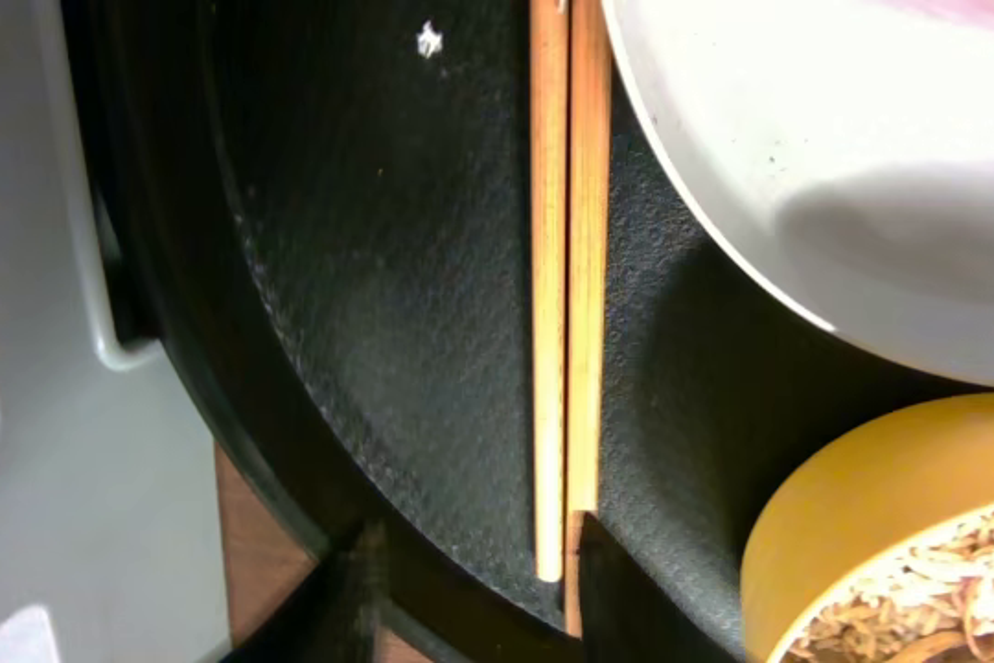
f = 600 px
### Is the gripper pointing at the chopstick located at (x=588, y=30) tightly enough, meaning within 5 centimeters?
no

### how far left-right is the yellow bowl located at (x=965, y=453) relative to the hand
Seen from the wrist camera, the yellow bowl is offset from the fingertips by 8.8 centimeters right.

### With 7 centimeters more along my pointing direction, would I still be short of the chopstick located at (x=588, y=30)?
no

### Tell me the up/down offset of the yellow bowl relative to the end effector's line of sight in the wrist image.
The gripper's vertical error to the yellow bowl, expressed in its own frame, is 0.5 centimeters up.

